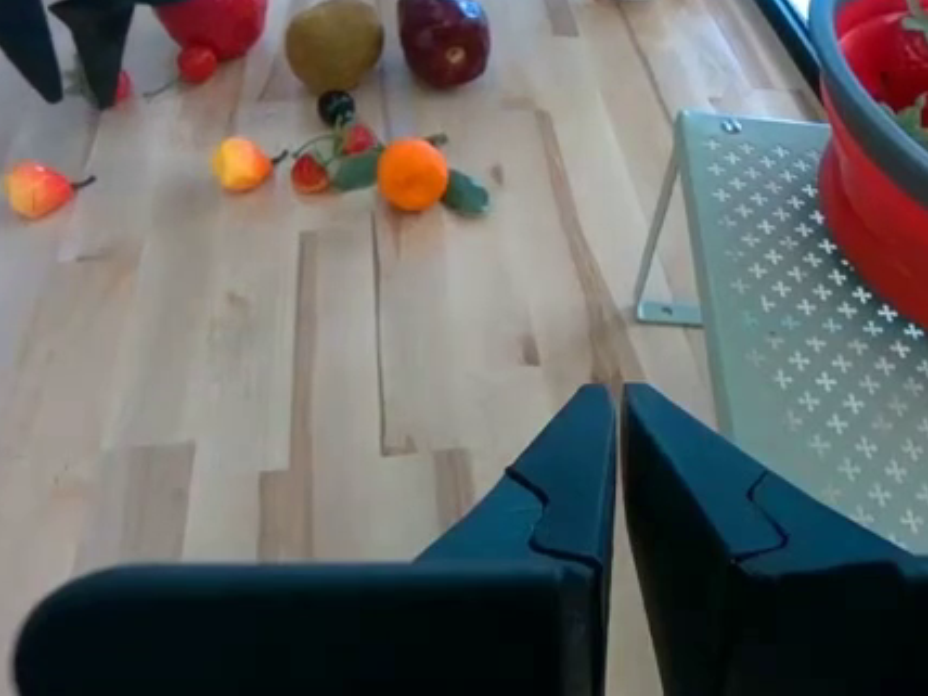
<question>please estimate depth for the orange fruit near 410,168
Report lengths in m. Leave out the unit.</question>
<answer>0.425</answer>
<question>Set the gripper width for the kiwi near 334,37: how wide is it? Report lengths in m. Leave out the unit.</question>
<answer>0.069</answer>
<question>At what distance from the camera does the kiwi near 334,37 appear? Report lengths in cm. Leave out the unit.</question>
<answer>47.7</answer>
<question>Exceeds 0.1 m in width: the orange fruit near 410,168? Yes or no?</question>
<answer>No</answer>
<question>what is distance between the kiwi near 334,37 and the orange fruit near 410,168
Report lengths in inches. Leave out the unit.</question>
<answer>5.0</answer>
